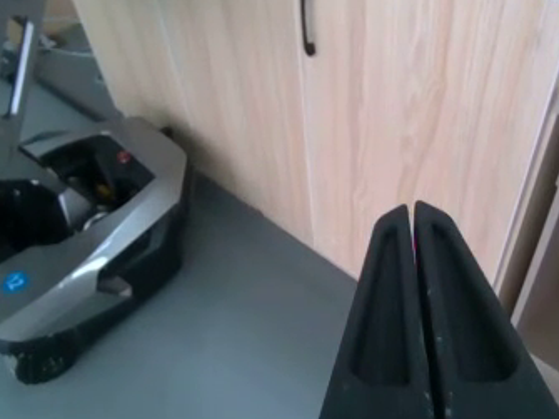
Can you see whether the spot at pixel (130, 249) or the spot at pixel (50, 146) is farther from the camera? The spot at pixel (50, 146).
Does the spot at pixel (337, 102) appear deeper in the image than the spot at pixel (306, 264)? Return a boolean. False
From where the camera stands, is the spot at pixel (201, 67) or the spot at pixel (486, 106) closer? The spot at pixel (486, 106).
